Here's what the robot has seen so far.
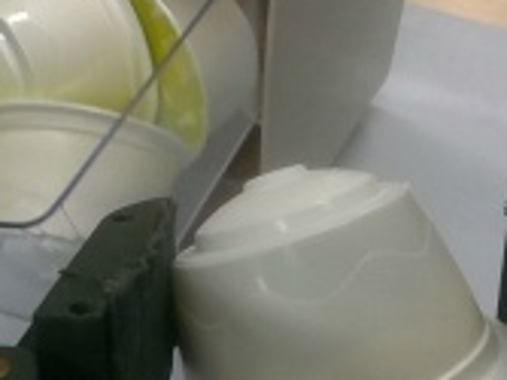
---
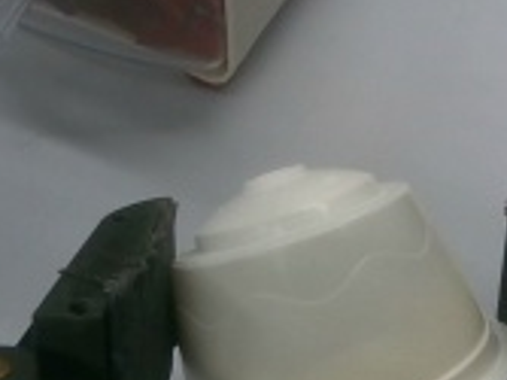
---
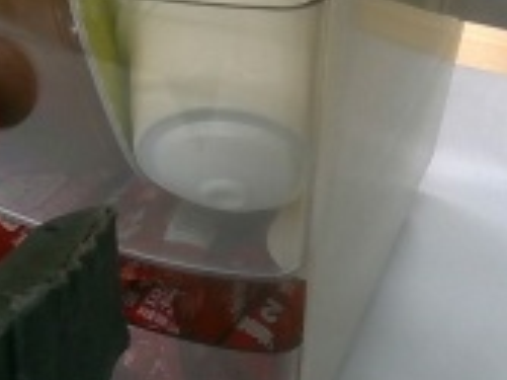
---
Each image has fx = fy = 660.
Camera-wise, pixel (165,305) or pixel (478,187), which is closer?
Pixel (165,305)
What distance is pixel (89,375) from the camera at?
8.2 centimeters
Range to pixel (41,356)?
7.1 centimeters
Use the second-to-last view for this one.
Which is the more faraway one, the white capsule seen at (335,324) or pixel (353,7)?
Pixel (353,7)
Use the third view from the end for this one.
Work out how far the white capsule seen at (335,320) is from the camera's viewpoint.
8.1 centimeters
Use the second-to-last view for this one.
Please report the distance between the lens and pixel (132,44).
19.9 centimeters
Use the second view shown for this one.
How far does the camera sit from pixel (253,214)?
9.2 centimeters
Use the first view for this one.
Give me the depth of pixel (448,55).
40.4 centimeters
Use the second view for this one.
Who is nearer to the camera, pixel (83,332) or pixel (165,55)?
Pixel (83,332)
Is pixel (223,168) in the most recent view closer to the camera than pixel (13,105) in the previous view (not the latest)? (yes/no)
Yes
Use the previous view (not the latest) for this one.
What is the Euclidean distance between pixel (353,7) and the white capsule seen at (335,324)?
18.6 centimeters
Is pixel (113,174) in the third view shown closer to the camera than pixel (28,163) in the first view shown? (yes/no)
Yes
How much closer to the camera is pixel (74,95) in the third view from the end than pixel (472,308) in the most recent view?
9.3 centimeters
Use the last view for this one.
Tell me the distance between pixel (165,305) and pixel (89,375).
8.4 centimeters
